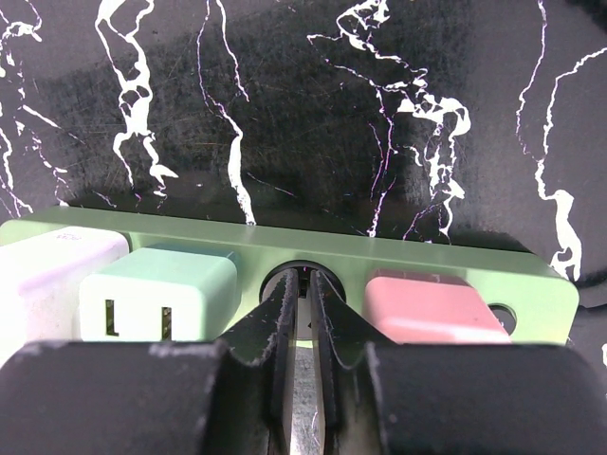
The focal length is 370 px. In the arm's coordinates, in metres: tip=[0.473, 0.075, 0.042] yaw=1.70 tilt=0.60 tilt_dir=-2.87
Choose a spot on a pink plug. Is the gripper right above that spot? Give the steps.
Pink plug: at (432, 308)
Where the gripper would land: (303, 279)
Error right in the image ~ 0.045 m
Error up in the image ~ 0.002 m
Image right, in the arm's axes = (cos(yaw), sin(yaw)) = (cos(1.70), sin(1.70)) = (-0.129, 0.992)
Image up, in the arm's axes = (-sin(yaw), cos(yaw)) = (-0.992, -0.129)
Move = error right * image right + error up * image up = 0.045 * (-0.129, 0.992) + 0.002 * (-0.992, -0.129) = (-0.008, 0.044) m
Target = tip + move = (0.473, 0.075) + (-0.008, 0.044) = (0.465, 0.119) m
Distance to move = sqrt((-0.008)**2 + 0.044**2) = 0.045 m
Lined up (within 0.02 m)? 0.045 >= 0.02, so no
